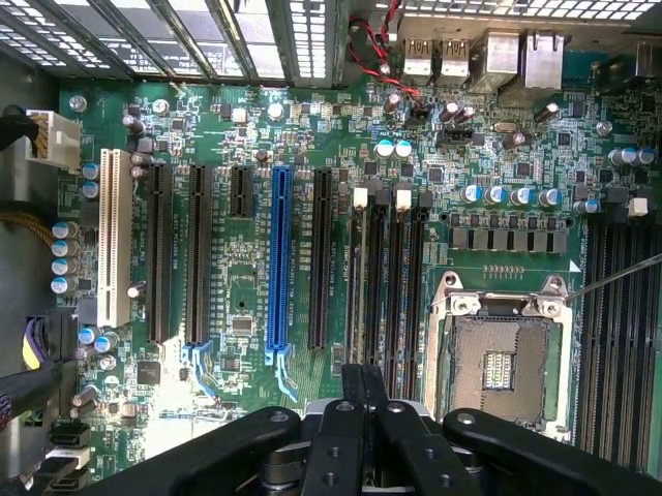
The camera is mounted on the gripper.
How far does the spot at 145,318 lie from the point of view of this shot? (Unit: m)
0.20m.
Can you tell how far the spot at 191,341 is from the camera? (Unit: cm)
20cm.
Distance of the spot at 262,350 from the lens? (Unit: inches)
8in.
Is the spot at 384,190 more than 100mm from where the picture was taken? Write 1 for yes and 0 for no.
1
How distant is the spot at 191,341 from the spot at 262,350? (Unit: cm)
4cm.
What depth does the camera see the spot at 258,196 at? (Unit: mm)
209mm.
